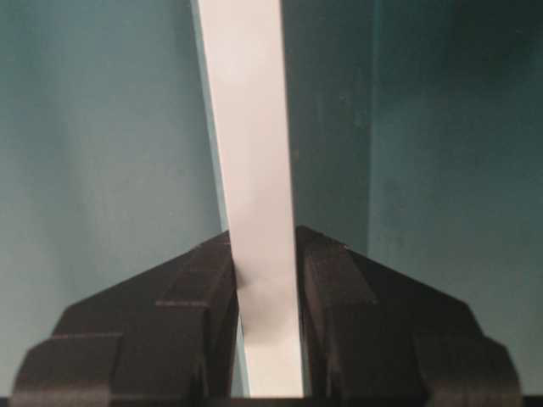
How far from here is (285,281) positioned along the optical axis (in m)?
0.12

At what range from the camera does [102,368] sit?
0.08 metres

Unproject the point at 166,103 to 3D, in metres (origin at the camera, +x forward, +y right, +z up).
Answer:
(0.194, -0.036, 0.038)

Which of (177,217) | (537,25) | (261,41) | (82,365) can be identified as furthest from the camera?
(177,217)

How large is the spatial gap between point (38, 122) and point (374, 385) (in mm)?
167

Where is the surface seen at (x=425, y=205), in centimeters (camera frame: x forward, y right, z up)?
(20.6, 5.9, 0.2)

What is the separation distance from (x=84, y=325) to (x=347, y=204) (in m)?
0.14

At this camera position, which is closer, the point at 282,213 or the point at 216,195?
the point at 282,213

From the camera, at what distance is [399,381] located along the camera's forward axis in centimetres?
7.7

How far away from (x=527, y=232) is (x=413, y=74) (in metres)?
0.08

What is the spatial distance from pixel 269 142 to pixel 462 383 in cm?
5.6

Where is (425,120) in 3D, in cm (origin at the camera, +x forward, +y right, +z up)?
(18.9, 5.4, 3.1)

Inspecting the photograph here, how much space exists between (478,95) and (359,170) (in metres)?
0.05

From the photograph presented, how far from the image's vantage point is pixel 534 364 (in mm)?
239

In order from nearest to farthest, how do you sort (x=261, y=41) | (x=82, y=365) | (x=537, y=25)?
(x=82, y=365) < (x=261, y=41) < (x=537, y=25)

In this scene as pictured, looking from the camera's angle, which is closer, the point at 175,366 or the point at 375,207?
the point at 175,366

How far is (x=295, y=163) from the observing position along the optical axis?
0.20m

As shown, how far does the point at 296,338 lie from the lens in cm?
12.9

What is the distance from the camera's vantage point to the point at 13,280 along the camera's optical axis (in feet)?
0.78

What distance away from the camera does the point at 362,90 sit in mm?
185

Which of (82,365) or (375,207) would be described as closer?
(82,365)

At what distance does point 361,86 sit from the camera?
0.606ft

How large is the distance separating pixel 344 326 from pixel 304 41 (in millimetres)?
116
